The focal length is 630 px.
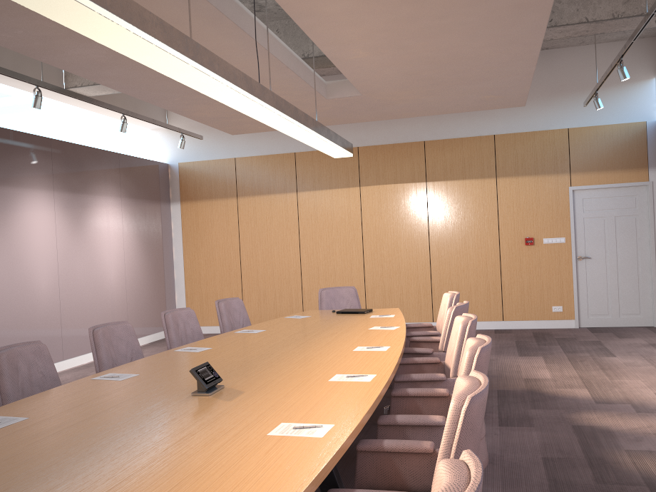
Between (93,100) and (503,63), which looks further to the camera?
(93,100)

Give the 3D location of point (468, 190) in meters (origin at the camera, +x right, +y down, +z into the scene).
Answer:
(2.22, -0.87, 9.98)

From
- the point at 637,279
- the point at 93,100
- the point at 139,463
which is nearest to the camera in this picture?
the point at 139,463

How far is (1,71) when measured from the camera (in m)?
5.72

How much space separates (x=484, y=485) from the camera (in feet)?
12.4

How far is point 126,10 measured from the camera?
2.57m

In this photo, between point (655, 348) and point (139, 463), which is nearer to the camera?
point (139, 463)

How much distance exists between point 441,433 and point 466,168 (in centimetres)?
744

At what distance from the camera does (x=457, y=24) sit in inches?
189

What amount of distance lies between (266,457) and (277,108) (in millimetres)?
2738

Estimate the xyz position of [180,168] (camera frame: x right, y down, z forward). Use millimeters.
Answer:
(-2607, -1369, 11206)

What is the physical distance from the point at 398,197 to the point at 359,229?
0.83 metres

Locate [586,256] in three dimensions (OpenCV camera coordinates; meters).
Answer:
(3.93, 0.16, 9.62)

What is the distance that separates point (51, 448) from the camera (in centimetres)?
245

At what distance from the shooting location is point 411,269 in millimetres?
10224

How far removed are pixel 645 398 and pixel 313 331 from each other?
2.96 m

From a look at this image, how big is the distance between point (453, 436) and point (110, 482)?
3.77 feet

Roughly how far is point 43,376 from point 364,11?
3252mm

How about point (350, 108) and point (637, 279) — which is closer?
point (350, 108)

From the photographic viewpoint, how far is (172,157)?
11.3m

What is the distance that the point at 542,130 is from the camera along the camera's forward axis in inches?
382

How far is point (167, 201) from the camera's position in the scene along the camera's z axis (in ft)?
36.7

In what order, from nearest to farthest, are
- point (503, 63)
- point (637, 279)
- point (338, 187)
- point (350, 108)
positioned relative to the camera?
point (503, 63)
point (350, 108)
point (637, 279)
point (338, 187)
